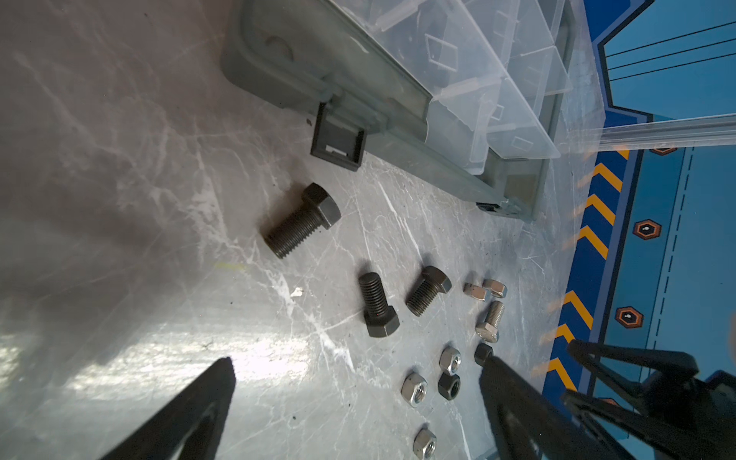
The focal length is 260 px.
Would moving the gripper 18 cm in its pointing direction leave it still before the black nut at (448,385)?
A: Yes
B: No
Answer: B
Left or right of the gripper: the black nut at (448,385)?
A: left
B: right
Answer: B
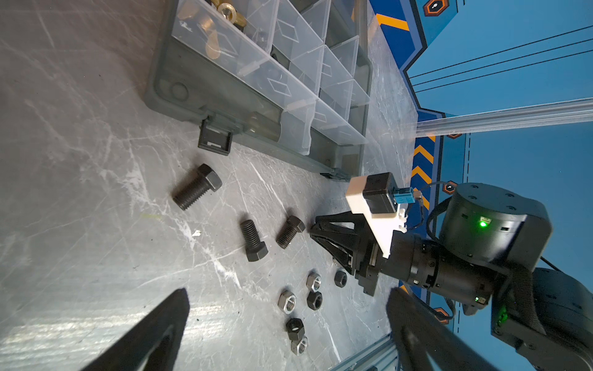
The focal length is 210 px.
Would moving the gripper 20 cm in its pointing direction leave it still before the black bolt at (207,182)?
A: No
B: Yes
Answer: A
Left or right of the gripper: the black bolt at (207,182)?
A: left
B: right
Answer: A
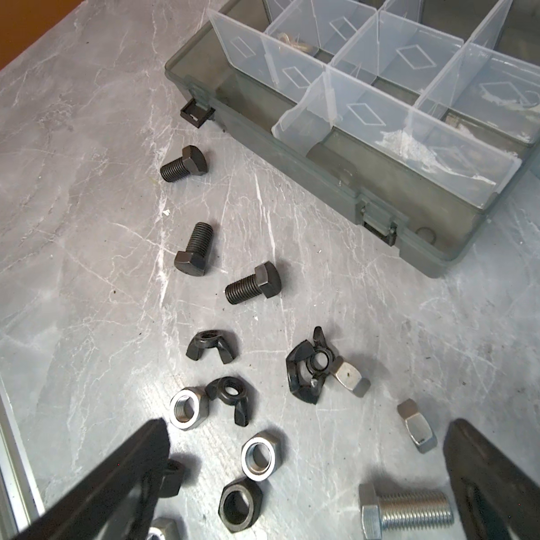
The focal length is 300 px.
Would moving the gripper 1.5 cm in its pointing direction leave it still before the silver screw at (415,509)?
A: Yes
B: No
Answer: A
Left or right of the gripper: the silver screw at (415,509)?
A: left
B: right
Answer: B
